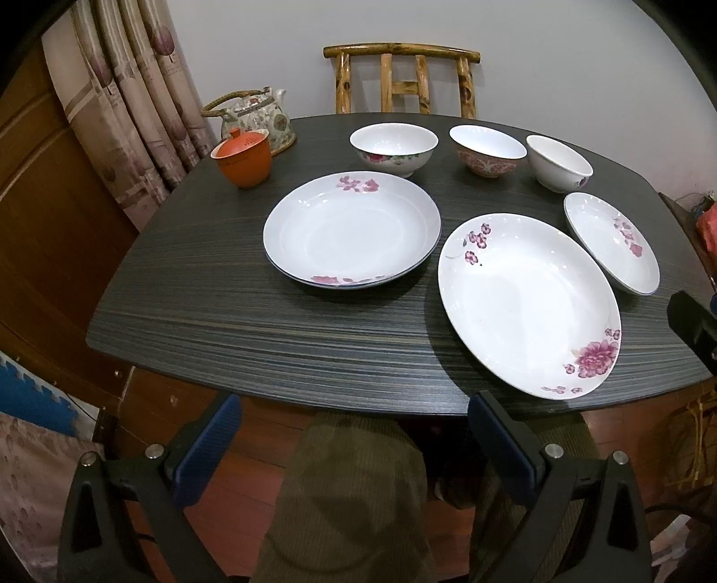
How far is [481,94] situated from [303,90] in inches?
20.48

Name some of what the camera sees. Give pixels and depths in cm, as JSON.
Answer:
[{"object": "orange lidded cup", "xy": [242, 157], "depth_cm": 30.7}, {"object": "dark striped table", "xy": [251, 323], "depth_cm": 23.3}, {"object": "largest plate", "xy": [529, 305], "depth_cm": 21.1}, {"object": "floral plate", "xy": [352, 236], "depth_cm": 27.3}]

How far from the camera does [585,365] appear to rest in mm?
165

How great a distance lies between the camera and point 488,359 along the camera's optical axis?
0.170 meters

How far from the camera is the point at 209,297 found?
25.6cm

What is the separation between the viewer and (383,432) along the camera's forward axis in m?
0.242

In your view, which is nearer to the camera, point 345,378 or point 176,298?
point 345,378

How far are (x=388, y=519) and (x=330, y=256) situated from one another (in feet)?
0.795

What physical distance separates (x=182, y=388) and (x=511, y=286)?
38.77 inches

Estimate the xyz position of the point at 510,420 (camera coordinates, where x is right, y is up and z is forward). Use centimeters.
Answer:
(5.3, -3.8, 7.7)

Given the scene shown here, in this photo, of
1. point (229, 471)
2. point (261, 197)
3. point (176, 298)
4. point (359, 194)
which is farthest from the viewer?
point (229, 471)

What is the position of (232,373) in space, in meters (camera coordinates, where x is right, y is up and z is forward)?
(-0.102, -0.054, 0.208)

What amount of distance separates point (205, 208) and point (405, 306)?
0.333m

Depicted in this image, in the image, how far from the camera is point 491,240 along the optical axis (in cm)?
24.1

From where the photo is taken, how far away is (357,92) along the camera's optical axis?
24.43 inches

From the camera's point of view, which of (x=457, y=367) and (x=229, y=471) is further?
(x=229, y=471)

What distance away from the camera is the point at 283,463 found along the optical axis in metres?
0.675

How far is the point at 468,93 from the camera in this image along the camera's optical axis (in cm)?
48.3
